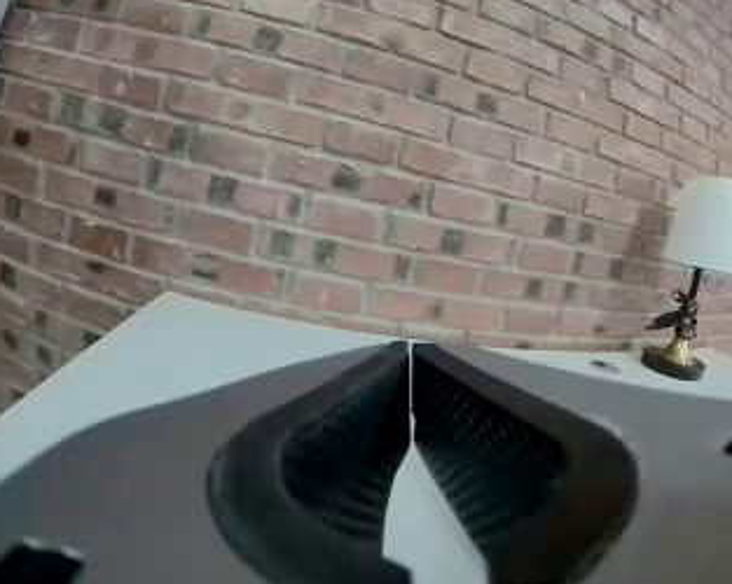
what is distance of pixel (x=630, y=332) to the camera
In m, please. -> 0.663 metres.
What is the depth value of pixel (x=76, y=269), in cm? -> 48.1 centimetres.
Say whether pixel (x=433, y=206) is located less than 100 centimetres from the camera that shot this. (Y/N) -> Y.
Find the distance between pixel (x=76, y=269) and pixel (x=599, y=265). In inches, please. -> 35.3 inches.
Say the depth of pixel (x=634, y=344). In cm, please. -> 67.7 centimetres.
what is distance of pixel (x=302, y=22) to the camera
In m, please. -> 0.404 metres.
